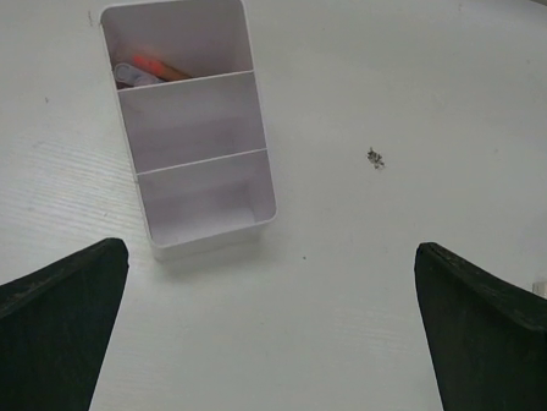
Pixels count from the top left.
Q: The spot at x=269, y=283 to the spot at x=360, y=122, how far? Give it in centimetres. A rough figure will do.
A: The distance is about 18 centimetres.
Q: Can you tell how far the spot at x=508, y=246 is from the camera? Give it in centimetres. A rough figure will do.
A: Roughly 46 centimetres.
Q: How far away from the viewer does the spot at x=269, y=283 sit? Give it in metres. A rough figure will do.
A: I'd estimate 0.40 metres.
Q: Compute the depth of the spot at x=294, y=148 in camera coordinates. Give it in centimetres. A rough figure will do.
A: It's roughly 44 centimetres from the lens.
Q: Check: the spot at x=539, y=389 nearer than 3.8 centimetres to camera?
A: no
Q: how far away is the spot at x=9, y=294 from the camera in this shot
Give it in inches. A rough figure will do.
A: The depth is 4 inches.
